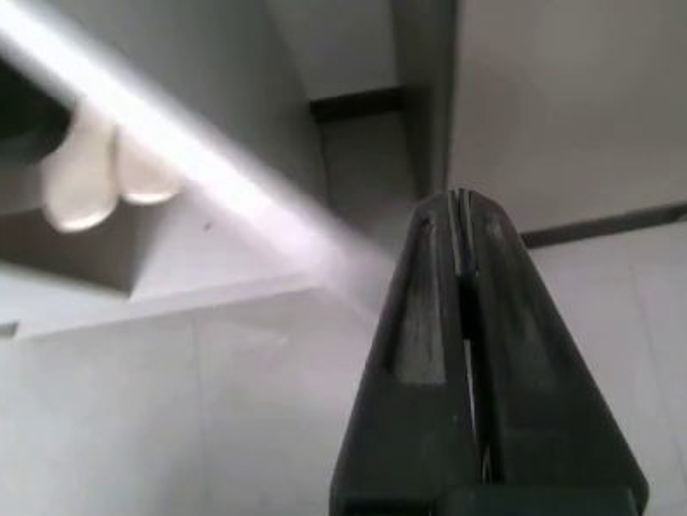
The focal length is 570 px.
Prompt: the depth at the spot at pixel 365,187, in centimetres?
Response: 105.0 cm

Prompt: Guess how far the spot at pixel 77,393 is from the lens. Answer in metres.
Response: 1.036 m

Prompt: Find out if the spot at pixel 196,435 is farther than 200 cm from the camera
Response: nope

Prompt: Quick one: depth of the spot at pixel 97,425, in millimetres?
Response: 1028 mm

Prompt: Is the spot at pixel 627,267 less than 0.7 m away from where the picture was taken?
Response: nope

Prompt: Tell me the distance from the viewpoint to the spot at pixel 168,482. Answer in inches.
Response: 39.5 in

